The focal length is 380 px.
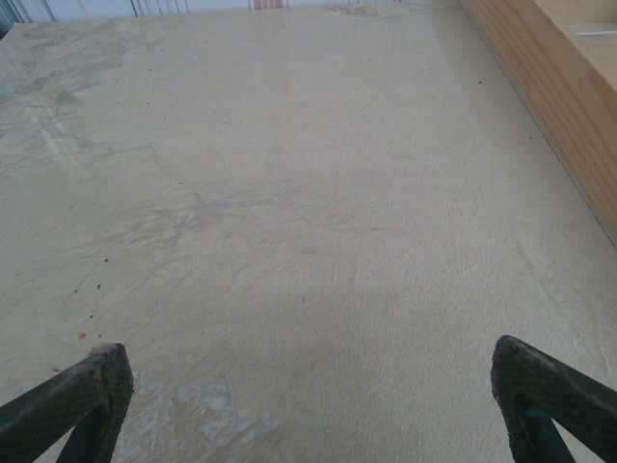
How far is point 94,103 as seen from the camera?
27.9 cm

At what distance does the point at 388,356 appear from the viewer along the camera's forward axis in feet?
0.52

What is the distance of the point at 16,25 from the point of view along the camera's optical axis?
0.36 m

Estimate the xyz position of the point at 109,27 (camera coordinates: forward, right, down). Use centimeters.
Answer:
(35.4, -18.6, -19.2)

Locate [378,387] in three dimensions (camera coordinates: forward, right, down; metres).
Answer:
(0.150, 0.030, 0.064)

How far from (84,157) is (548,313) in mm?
276

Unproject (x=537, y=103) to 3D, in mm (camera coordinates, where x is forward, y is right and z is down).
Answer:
(243, 152, -82)

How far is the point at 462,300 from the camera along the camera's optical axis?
0.563 feet

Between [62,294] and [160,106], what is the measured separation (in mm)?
153

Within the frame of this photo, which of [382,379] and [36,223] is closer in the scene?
[382,379]

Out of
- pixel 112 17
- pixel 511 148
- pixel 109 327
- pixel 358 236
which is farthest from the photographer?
pixel 112 17

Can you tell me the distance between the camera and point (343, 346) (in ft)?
0.53

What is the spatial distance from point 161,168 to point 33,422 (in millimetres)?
188

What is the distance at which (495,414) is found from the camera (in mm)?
143

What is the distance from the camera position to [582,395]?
0.07 m

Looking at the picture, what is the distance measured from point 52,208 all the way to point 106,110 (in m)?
0.10

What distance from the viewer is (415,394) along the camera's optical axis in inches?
5.83

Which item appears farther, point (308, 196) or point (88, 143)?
point (88, 143)

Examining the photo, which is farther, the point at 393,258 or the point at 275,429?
the point at 393,258

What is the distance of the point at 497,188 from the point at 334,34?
20.6 centimetres

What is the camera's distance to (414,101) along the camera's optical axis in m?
0.26

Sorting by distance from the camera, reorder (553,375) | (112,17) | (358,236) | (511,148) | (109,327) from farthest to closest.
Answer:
(112,17), (511,148), (358,236), (109,327), (553,375)

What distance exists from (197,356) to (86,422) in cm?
7.9
